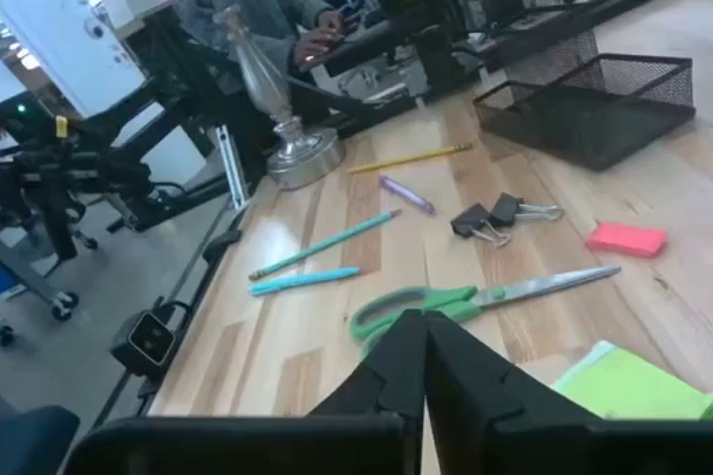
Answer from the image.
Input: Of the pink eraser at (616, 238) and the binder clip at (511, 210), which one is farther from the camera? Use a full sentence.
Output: When the binder clip at (511, 210) and the pink eraser at (616, 238) are compared by camera distance, the farther is the binder clip.
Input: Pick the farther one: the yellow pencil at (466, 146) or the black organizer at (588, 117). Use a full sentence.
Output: For the yellow pencil at (466, 146) versus the black organizer at (588, 117), the deeper object is the yellow pencil.
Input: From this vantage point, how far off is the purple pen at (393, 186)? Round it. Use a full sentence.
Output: The distance from the camera to the purple pen at (393, 186) is 53 cm.
